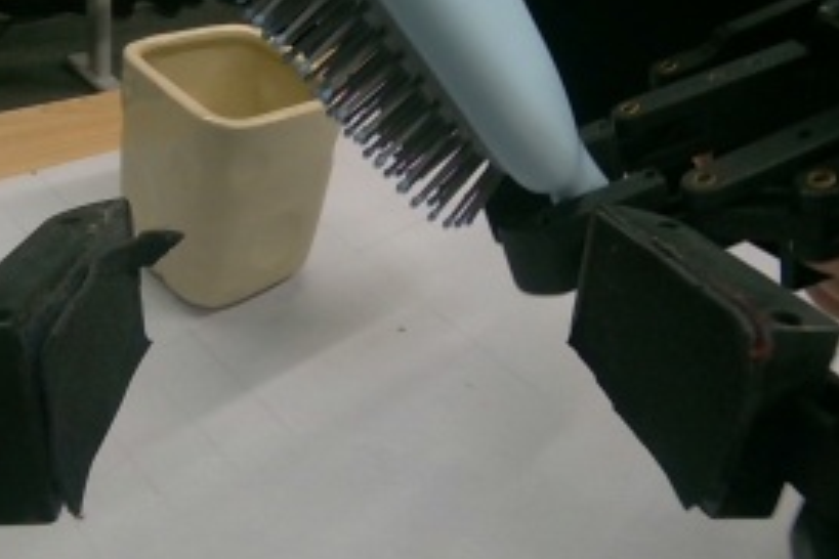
Query: If a robot asked for the item further left, in the camera's view, chose wrongly, which did it take, the cup at (232, 179) or the bristles at (367, 66)?
Result: The bristles
Query: If someone wrongly assumed the cup at (232, 179) and the bristles at (367, 66) were equally far from the camera, would they underestimate or overestimate how big the bristles at (367, 66) is compared with the cup at (232, 179)?
Result: Overestimate
Query: To get the cup at (232, 179) sharp after focusing on the bristles at (367, 66), would the focus have to move farther out?
Result: Yes
Query: From the viewpoint of someone facing the lens, which side is the bristles at (367, 66) on when compared to the cup at (232, 179), left or right?
Result: Left
